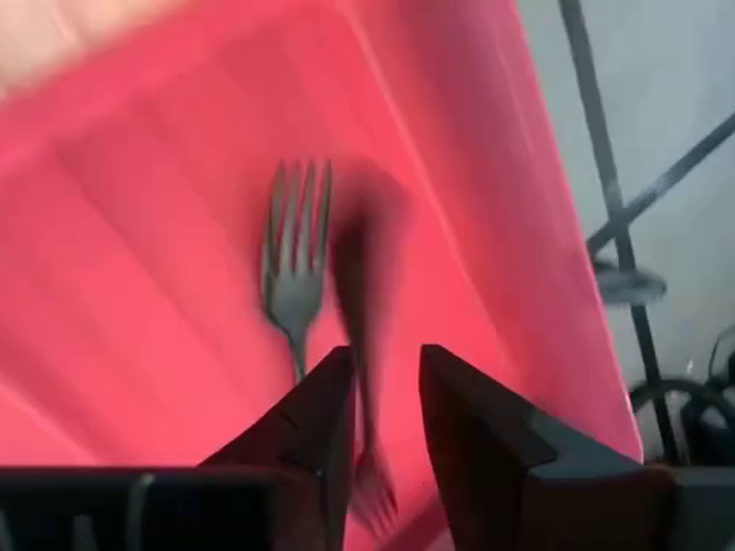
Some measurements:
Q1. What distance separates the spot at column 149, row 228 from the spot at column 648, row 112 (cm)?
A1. 177.4 cm.

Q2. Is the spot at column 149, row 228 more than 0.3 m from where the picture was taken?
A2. No.

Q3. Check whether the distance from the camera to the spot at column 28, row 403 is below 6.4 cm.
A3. No.

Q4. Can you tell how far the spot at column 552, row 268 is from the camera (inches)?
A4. 7.6 in.

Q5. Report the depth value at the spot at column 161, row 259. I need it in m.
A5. 0.169 m.

